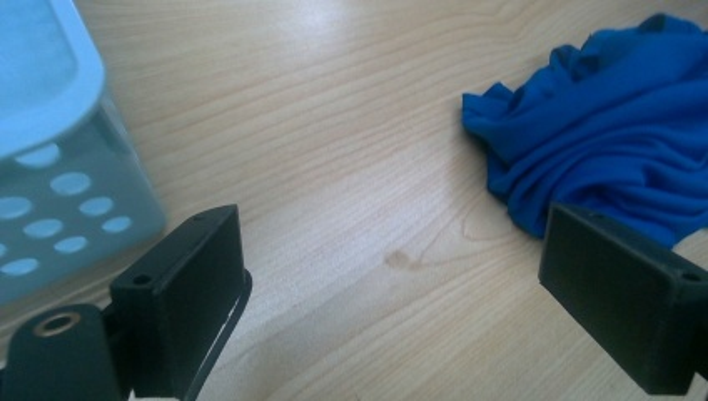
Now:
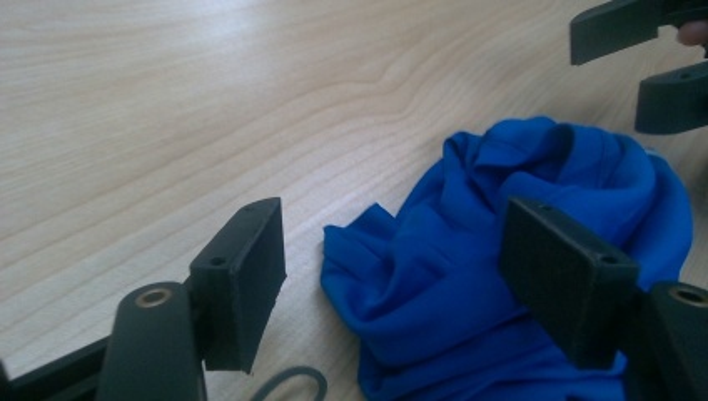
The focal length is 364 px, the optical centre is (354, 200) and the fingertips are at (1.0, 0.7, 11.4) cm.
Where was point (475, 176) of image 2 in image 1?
[577, 67]
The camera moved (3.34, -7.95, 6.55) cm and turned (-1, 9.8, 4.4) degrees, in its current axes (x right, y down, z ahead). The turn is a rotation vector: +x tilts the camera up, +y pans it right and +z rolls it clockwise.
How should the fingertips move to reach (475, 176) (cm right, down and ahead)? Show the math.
Match in image 1: (577, 67)
Lens distortion: small
Without the rotation = (577, 67) rotated by (1, -9.8, -4.4) degrees = (490, 58)
Parallax in y = 58 - 176 = -118 px
Pixels from centre = 58 - 200 = -142 px
Depth = (focal length · move down - pixels from centre · move ahead) / parallax = (364 · (-7.95) - (-142) · 6.55) / (-118) = (-2893.8 - (-930.1)) / (-118) = -1963.7 / (-118) = 16.6 cm
Right of the camera = (x - centre x) · depth / focal length = (475 - 354) · 16.6 / 364 = 5.5 cm
Down from the camera = (y - centre y) · depth / focal length = (176 - 200) · 16.6 / 364 = -1.1 cm
Offset = (right, down, depth) - fingertips = (5.5, -1.1, 16.6) - (1.0, 0.7, 11.4) = (4.5, -1.8, 5.2) cm
If I closed now, would that point be between the fingertips? no
